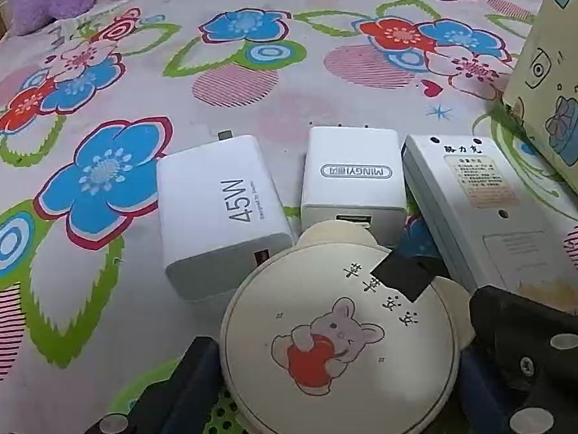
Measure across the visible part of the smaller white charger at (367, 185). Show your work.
Actual span ~ 3.8 cm
Edge pixels: (303, 179), (404, 189)
Apparent span = sqrt((404 - 303)**2 + (189 - 179)**2) = 101 px
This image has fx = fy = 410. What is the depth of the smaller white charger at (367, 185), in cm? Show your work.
Distance = focal length * actual span / apparent span = 410 * 3.8 / 101 = 15.4 cm
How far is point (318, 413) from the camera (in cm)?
10.4
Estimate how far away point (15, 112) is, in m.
0.230
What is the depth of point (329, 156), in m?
0.158
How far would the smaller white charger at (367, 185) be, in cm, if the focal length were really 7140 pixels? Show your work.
Distance = focal length * actual span / apparent span = 7140 * 3.8 / 101 = 268.6 cm
